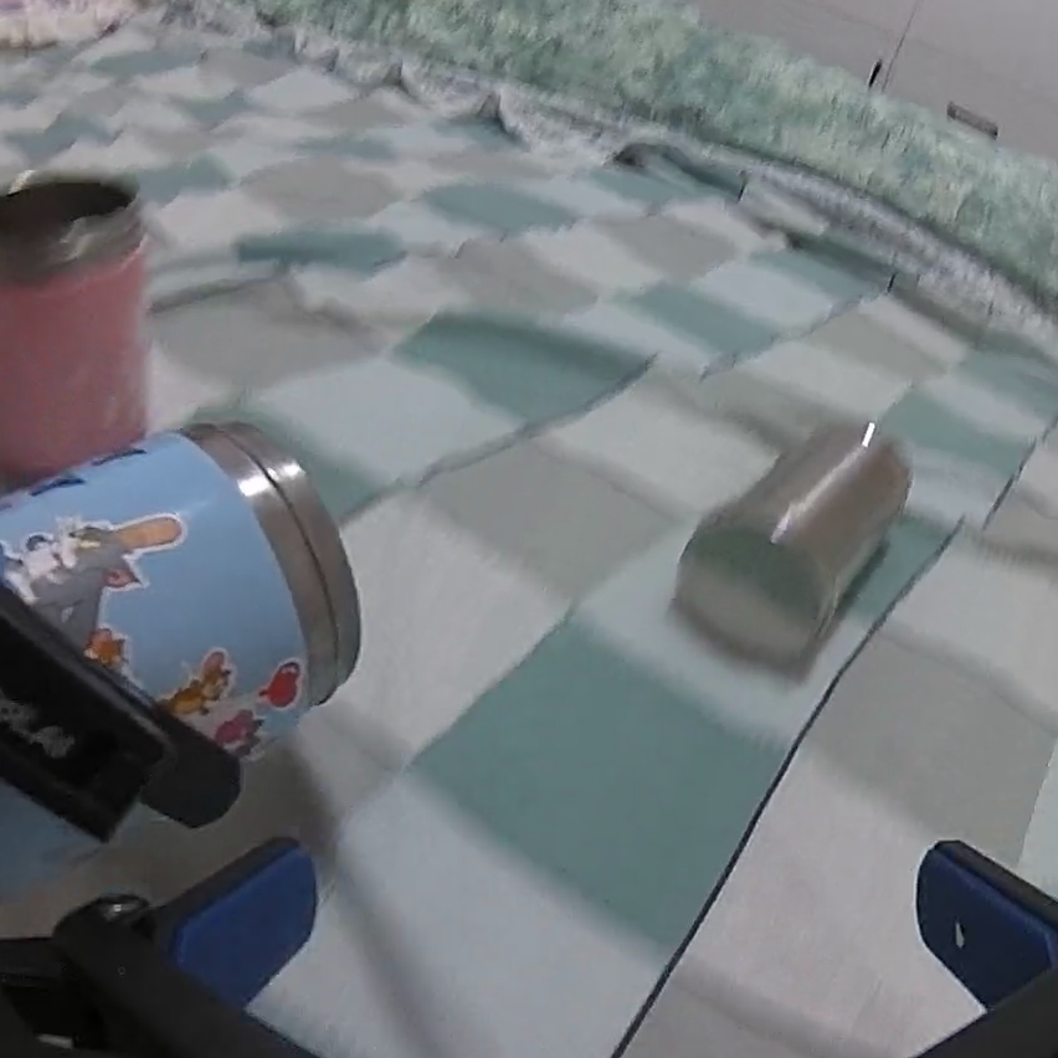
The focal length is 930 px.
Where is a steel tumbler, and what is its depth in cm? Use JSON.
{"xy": [799, 542], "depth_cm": 36.1}
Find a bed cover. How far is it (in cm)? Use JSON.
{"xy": [569, 728], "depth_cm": 32.2}
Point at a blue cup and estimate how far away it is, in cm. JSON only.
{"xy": [171, 591], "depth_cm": 17.8}
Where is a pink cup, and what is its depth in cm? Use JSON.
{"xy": [60, 330], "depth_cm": 29.2}
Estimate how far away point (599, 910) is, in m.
0.270
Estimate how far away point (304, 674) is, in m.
0.208
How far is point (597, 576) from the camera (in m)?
0.390
